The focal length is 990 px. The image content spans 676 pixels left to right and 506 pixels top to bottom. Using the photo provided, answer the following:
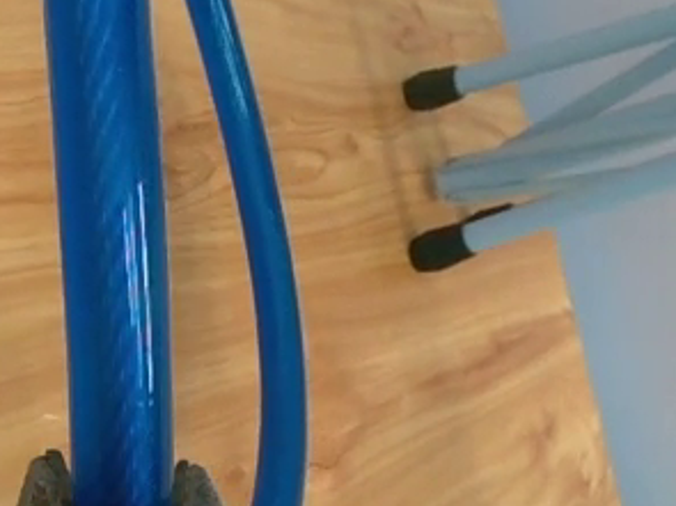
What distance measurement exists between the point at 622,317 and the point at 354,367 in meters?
0.336

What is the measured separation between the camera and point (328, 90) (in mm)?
438

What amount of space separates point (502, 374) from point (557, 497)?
0.088 metres

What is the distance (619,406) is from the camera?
686mm

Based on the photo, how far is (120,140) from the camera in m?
0.109

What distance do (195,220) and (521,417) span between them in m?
0.283

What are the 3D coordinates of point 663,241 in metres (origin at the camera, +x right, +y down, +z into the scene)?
(0.199, -0.004, 0.674)

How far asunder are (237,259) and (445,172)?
7.30 inches

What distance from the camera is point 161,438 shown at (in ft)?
0.368

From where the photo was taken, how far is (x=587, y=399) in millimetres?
664

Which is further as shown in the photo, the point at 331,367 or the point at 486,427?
the point at 486,427

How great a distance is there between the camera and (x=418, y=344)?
456 mm

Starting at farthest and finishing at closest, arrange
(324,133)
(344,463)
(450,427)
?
(450,427)
(324,133)
(344,463)

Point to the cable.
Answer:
[106, 154]

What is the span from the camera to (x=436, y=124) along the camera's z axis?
54.3cm

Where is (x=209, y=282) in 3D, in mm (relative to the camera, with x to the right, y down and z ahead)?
(-42, 10, 325)

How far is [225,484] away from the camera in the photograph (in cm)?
30.4

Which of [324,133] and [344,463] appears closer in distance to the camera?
[344,463]
